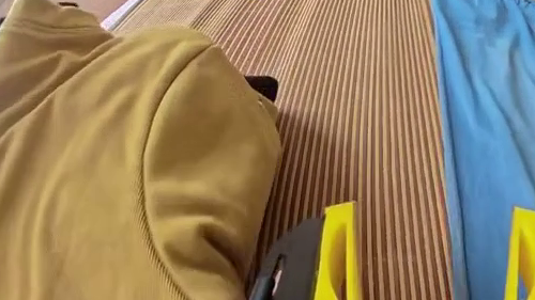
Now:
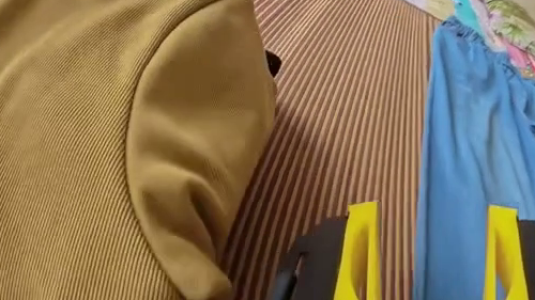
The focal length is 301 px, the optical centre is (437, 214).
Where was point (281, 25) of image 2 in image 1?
[277, 40]
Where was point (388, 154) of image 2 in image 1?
[407, 124]
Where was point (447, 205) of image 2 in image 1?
[476, 157]
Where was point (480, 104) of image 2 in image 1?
[497, 44]
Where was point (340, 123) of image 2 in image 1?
[354, 108]
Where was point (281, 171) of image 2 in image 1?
[307, 172]
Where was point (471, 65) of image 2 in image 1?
[477, 9]
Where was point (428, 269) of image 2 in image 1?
[466, 227]
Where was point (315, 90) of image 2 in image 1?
[322, 87]
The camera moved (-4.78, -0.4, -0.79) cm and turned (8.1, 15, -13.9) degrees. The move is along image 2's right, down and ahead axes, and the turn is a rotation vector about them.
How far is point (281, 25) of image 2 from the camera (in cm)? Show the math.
Same point in image 1: (277, 40)
Lens distortion: too large to triangulate
Depth ≈ 36.4 cm
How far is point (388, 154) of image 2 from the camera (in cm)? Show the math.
Same point in image 1: (407, 124)
Lens distortion: small
Corrected for the turn = (407, 124) rotated by (-8.1, -15, 13.9) degrees = (345, 151)
Parallax in x = 345 − 388 = -43 px
Pixels from centre = 345 − 437 = -92 px
Depth = (focal length × move right − pixels from centre × move ahead) ÷ parallax = (301 × (-4.78) − (-92) × (-0.79)) ÷ (-43) = (-1438.78 − 72.68) ÷ (-43) = -1511.46 ÷ (-43) = 35.2 cm
